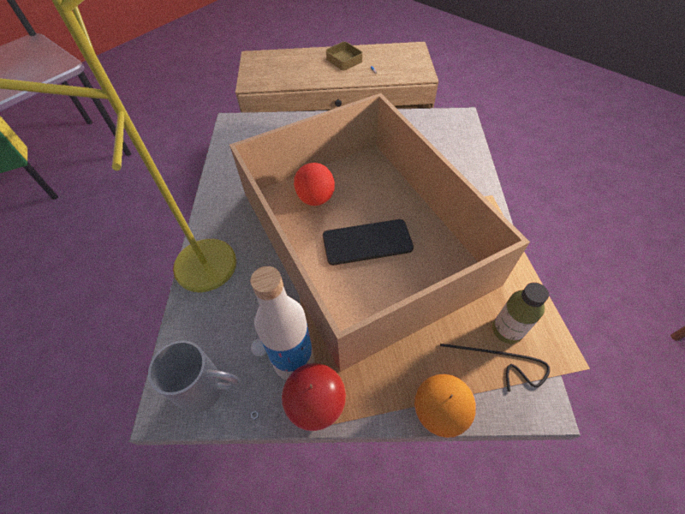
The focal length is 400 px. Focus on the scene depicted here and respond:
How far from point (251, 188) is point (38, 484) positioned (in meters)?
1.199

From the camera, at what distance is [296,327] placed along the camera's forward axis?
0.457 m

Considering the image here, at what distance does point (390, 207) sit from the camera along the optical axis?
29.39 inches

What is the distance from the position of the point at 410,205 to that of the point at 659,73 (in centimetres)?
230.4

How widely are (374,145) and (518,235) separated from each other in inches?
15.46

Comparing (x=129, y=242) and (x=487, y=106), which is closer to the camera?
(x=129, y=242)

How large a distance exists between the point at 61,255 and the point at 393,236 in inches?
61.36

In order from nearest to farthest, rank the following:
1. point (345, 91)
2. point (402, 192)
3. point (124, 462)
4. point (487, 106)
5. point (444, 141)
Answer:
point (402, 192) → point (444, 141) → point (124, 462) → point (345, 91) → point (487, 106)

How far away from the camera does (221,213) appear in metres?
0.752

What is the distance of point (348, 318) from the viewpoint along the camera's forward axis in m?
0.620

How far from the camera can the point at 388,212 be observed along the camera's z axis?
74.1cm

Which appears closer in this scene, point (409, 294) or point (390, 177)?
point (409, 294)

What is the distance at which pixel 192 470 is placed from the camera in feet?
3.880

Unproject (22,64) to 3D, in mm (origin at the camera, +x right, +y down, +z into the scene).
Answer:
(-1291, -776, 1610)

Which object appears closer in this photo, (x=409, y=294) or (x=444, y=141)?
(x=409, y=294)

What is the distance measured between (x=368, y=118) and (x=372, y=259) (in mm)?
290

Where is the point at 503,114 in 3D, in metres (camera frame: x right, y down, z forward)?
(0.849, -0.750, 2.097)

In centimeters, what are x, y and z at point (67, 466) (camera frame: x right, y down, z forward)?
(-82.6, 62.8, 119.6)

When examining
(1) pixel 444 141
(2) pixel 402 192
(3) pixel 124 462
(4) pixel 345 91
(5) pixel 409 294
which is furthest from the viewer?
(4) pixel 345 91

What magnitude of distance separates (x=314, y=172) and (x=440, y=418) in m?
0.437

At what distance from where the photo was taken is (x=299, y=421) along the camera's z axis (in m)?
0.486

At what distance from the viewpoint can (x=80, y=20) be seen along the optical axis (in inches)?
15.71

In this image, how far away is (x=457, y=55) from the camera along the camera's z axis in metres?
2.427
